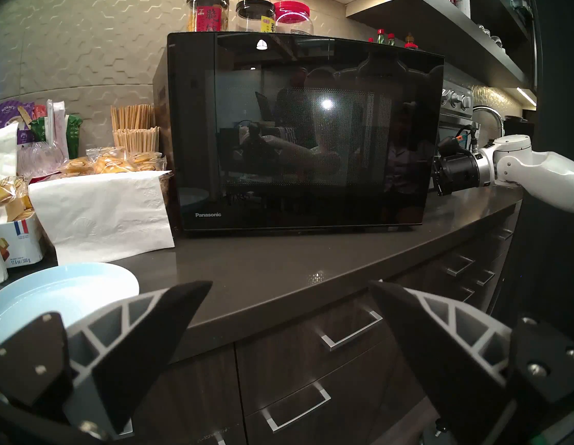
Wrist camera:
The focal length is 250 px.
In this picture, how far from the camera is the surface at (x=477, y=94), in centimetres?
Estimated at 154.2 centimetres.
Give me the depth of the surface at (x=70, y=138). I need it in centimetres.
About 50.8 centimetres from the camera.
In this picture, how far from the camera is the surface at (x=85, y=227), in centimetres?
About 30.5 centimetres from the camera.
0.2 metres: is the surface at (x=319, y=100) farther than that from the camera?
yes
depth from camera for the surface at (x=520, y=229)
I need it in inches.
30.0 inches, roughly.
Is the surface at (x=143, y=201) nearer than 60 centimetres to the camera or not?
yes
